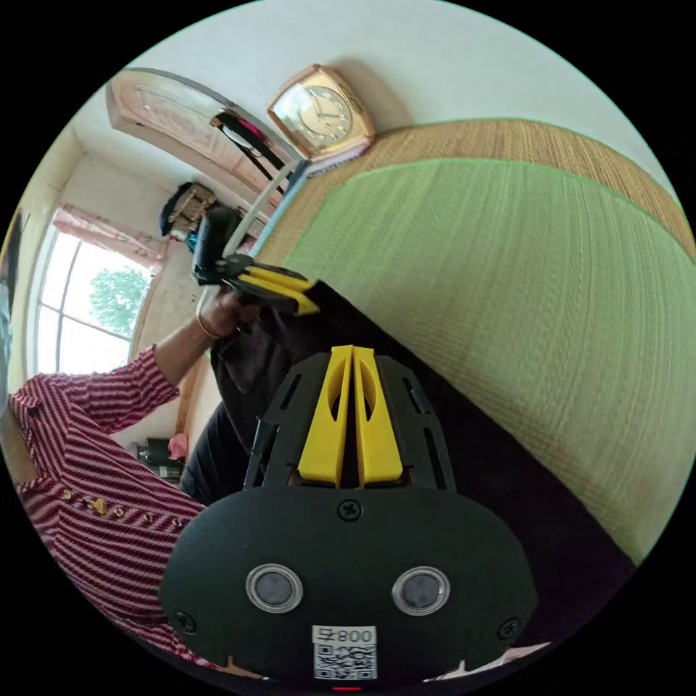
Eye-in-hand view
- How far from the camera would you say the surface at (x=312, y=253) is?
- 55.0 centimeters
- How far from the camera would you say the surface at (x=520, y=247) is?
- 23.6 centimeters
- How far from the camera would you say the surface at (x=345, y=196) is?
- 55.0 centimeters
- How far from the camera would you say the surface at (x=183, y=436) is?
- 297.1 centimeters
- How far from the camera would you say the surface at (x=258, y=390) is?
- 44.3 centimeters
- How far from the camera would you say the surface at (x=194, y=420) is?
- 289.5 centimeters
